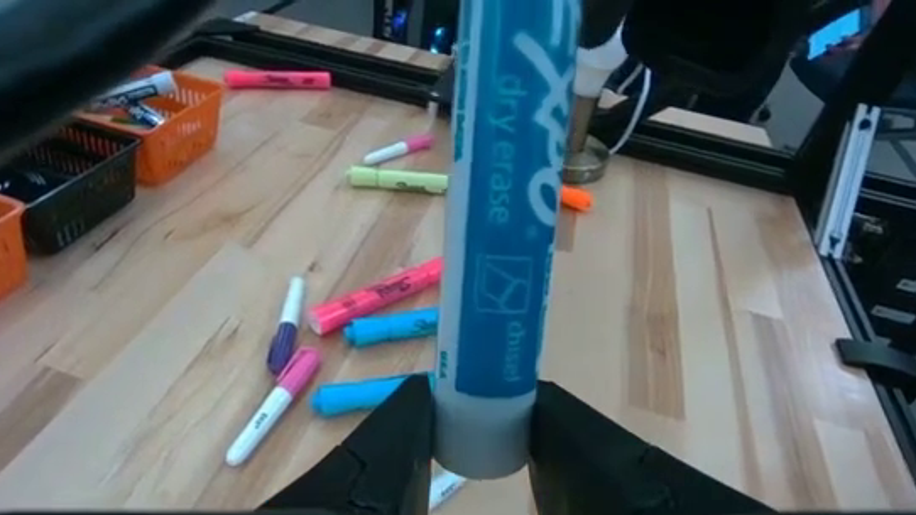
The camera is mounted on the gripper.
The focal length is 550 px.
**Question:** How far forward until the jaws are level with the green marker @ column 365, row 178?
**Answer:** Approximately 16.4 in

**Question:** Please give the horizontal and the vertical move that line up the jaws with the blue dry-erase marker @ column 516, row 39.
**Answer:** Right by 0.1 in / up by 2.6 in

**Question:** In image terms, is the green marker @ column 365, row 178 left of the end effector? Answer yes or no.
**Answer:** Yes

